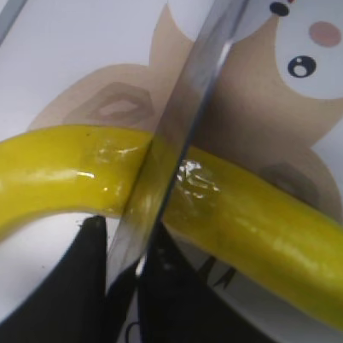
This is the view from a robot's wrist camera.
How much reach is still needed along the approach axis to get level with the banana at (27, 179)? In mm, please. 29
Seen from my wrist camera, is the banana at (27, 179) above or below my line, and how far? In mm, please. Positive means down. -12
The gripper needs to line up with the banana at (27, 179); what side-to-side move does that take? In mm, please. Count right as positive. -32
